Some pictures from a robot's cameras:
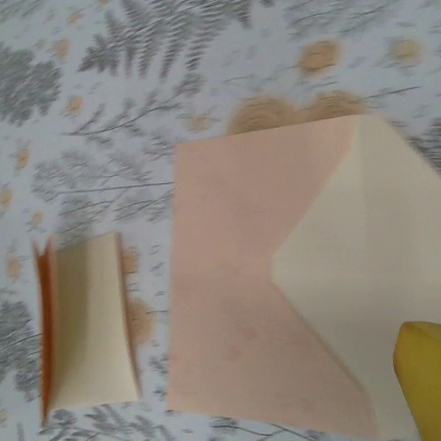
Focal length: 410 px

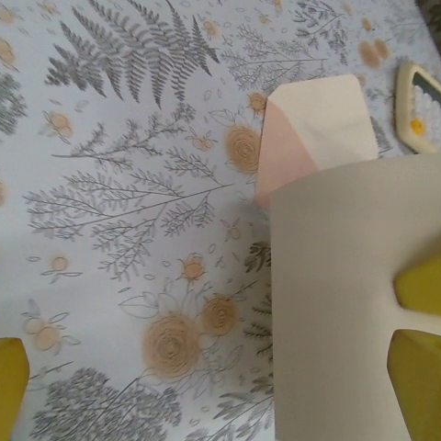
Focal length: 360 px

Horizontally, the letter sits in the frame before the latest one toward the left.
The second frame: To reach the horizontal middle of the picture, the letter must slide left.
